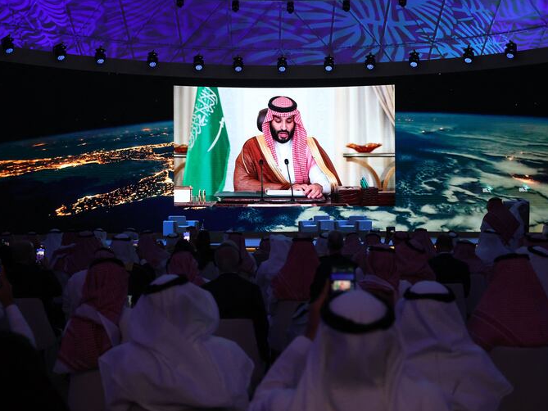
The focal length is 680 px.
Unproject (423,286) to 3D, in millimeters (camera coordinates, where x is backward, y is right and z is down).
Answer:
(-2597, 573, 313)

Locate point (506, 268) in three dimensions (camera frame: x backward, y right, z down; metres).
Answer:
(-3.66, 1.26, 0.34)

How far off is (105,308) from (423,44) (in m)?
13.6

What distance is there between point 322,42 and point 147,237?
9.17m

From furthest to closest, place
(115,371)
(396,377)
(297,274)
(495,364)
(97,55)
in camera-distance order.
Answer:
(97,55) → (297,274) → (495,364) → (115,371) → (396,377)

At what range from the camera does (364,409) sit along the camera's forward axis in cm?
168

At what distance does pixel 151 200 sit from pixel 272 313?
10.9m

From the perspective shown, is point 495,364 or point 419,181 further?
point 419,181

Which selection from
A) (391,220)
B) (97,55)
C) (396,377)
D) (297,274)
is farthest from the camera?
(391,220)

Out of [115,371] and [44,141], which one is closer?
[115,371]

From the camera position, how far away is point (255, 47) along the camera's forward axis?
1590cm

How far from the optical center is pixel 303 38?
15.8 metres

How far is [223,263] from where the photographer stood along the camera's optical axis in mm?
4770

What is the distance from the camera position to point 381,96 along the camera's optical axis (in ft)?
50.2

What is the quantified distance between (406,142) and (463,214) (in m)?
2.19

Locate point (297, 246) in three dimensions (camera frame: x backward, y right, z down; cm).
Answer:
(-549, 19, 33)

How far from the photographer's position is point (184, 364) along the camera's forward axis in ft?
8.40

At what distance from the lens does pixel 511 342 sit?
3.52 m

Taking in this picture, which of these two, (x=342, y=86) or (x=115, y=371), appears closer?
(x=115, y=371)

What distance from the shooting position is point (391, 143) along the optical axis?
599 inches

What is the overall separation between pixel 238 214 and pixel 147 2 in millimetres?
5151

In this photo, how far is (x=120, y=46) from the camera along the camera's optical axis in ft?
51.1

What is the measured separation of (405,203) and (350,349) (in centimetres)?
1475
